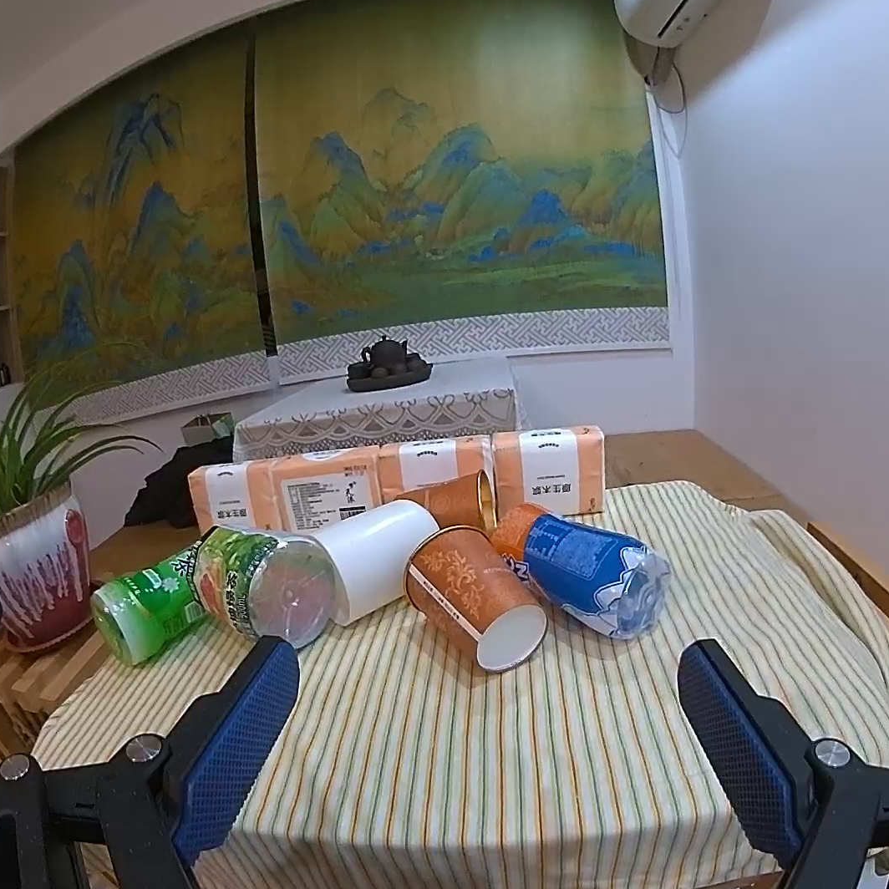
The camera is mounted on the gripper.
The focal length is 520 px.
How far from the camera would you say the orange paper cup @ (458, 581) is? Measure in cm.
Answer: 32.0
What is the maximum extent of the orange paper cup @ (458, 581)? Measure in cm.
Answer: 10.2
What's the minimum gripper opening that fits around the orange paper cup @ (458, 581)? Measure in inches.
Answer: 2.3
